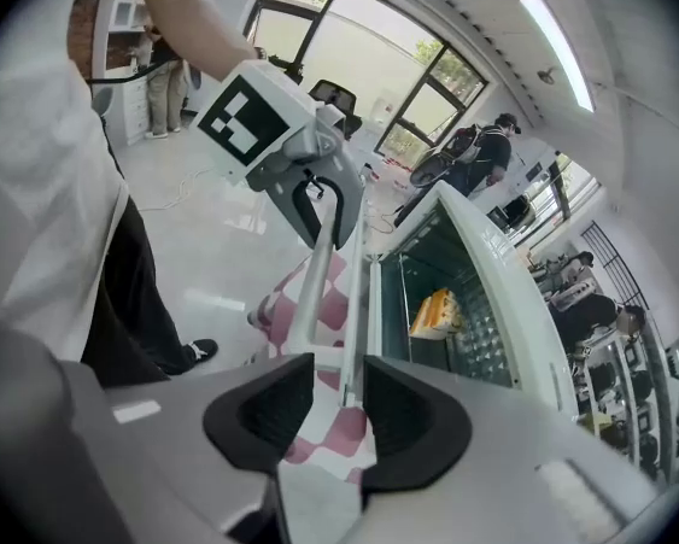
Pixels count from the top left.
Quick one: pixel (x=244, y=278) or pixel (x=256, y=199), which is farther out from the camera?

pixel (x=256, y=199)

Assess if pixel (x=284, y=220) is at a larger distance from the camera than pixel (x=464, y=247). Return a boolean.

true

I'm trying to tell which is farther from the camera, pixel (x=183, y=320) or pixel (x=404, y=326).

pixel (x=183, y=320)

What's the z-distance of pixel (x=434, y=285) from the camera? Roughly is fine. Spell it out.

four hundred seventy-seven millimetres

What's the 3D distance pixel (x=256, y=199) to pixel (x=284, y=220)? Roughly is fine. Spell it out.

three hundred twenty-nine millimetres

